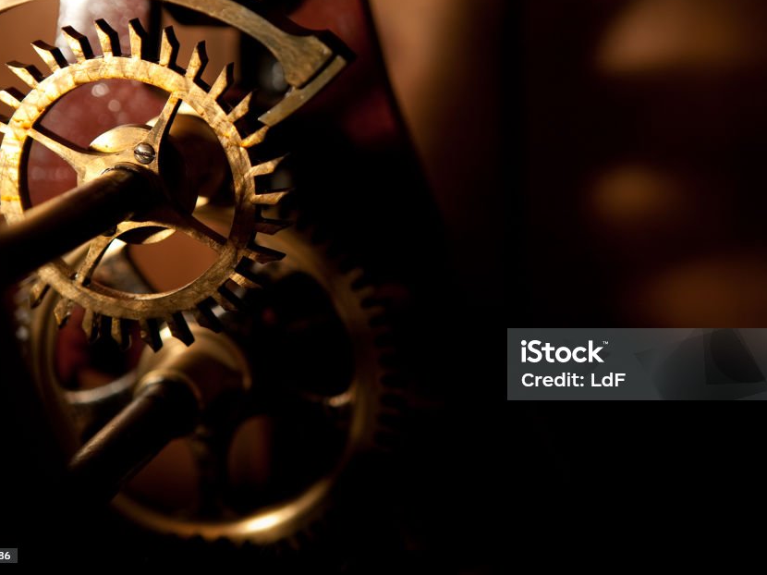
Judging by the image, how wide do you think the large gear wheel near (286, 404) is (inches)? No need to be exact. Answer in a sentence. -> The width across the large gear wheel near (286, 404) works out to 2 in.
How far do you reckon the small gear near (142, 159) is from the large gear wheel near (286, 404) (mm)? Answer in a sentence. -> The real-world distance between the small gear near (142, 159) and the large gear wheel near (286, 404) is approximately 46 mm.
